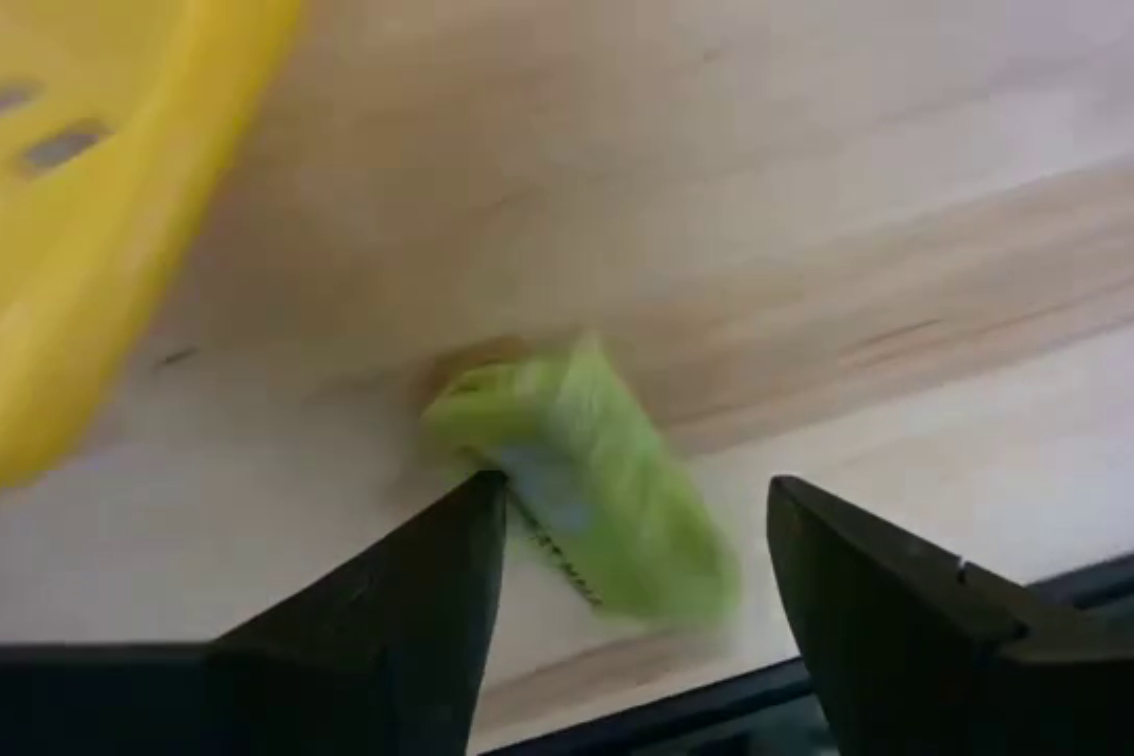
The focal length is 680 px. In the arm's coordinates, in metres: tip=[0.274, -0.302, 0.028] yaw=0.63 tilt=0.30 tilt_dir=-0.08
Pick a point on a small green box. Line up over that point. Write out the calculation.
Small green box: pixel (580, 505)
Spot straight below the gripper: (638, 501)
Offset right in the picture ~ -0.008 m
Offset up in the picture ~ -0.001 m
Picture right, in the arm's axes = (cos(yaw), sin(yaw)) = (cos(0.63), sin(0.63)) = (0.808, 0.589)
Picture up, in the arm's axes = (-sin(yaw), cos(yaw)) = (-0.589, 0.808)
Move = offset right * picture right + offset up * picture up = -0.008 * (0.808, 0.589) + (-0.001) * (-0.589, 0.808) = (-0.006, -0.006) m
Goal = tip + move = (0.274, -0.302) + (-0.006, -0.006) = (0.268, -0.308) m
Length of the move = sqrt((-0.006)**2 + (-0.006)**2) = 0.008 m
Lined up before the move (within 0.02 m)? 0.008 < 0.02, so yes
